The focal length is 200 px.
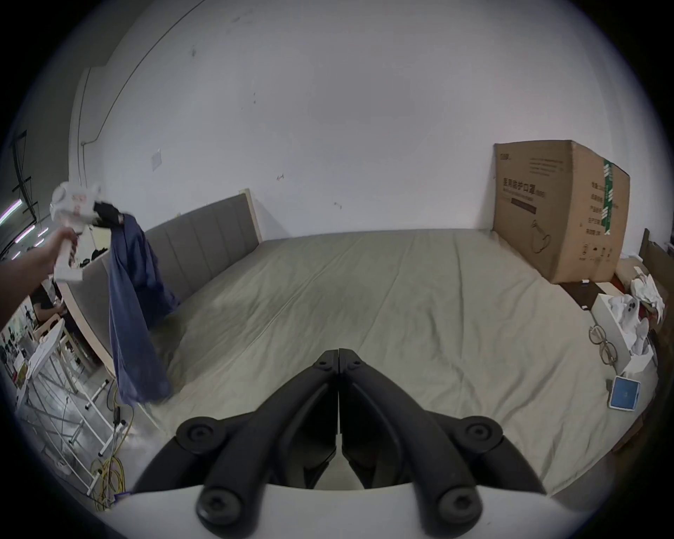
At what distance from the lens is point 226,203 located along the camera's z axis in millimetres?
996

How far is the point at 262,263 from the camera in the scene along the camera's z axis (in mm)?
950

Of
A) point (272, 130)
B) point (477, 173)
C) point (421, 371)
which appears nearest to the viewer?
point (421, 371)

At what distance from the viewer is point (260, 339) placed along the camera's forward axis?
0.483 m

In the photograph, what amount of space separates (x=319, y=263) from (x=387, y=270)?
293 mm

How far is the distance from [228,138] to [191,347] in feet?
4.290

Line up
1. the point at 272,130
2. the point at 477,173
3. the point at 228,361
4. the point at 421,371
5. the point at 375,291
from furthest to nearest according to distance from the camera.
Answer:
the point at 272,130 → the point at 477,173 → the point at 375,291 → the point at 228,361 → the point at 421,371

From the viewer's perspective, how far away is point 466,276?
0.579 metres

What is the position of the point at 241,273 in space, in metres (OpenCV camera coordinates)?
(-0.461, 0.018, 0.890)

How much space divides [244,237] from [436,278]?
3.555 feet

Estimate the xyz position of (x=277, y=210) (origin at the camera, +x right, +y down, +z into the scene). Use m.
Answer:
(-0.386, -0.385, 1.228)

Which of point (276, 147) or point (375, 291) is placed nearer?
point (375, 291)

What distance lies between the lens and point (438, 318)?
0.447 meters

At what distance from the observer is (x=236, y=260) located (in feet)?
3.568

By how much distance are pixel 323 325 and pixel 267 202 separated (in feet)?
3.342

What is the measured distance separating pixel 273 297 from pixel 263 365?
288 mm

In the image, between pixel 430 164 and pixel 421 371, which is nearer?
pixel 421 371

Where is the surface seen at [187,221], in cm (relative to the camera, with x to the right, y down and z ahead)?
(-70.6, -23.0, 75.6)

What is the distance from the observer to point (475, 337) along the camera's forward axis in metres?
0.366

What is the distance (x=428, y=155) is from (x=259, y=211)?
1.104m

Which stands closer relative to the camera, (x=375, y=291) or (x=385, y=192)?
(x=375, y=291)

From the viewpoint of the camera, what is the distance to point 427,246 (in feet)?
2.709

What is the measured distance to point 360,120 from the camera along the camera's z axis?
0.857 m
